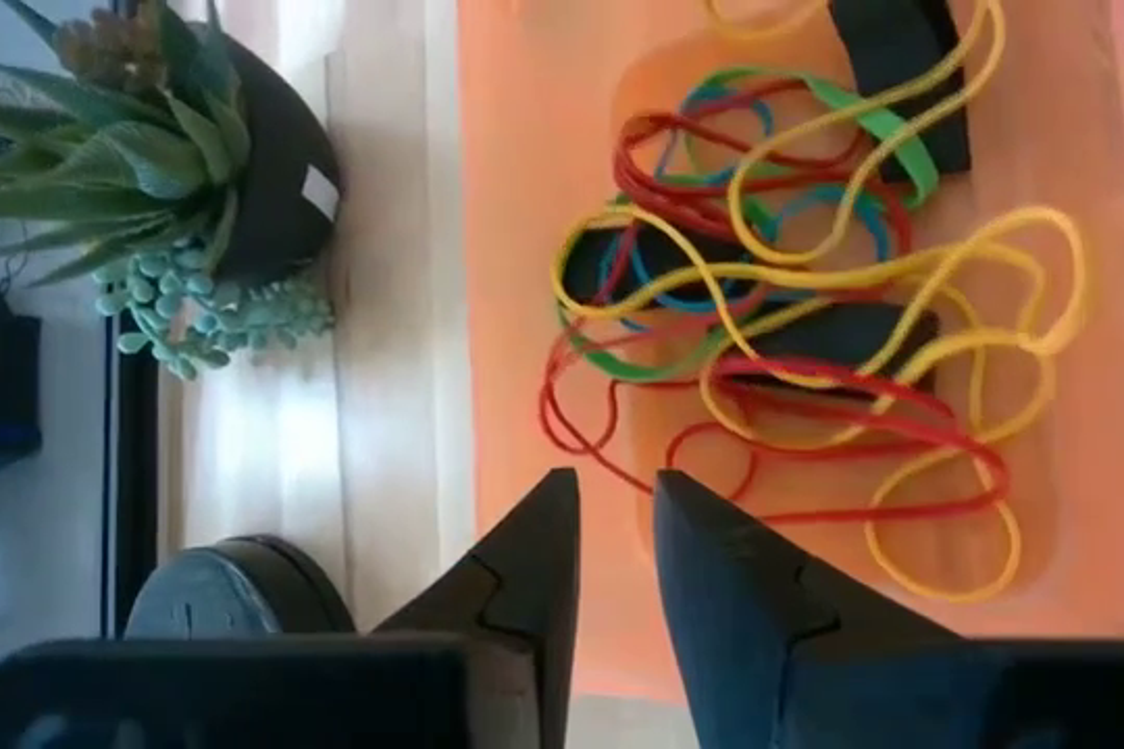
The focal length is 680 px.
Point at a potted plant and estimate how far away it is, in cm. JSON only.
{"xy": [167, 155], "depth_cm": 19.8}
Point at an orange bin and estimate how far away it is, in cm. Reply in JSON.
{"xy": [575, 63], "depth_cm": 22.8}
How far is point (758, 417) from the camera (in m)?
0.18
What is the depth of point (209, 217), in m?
0.22
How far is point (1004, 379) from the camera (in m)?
0.16
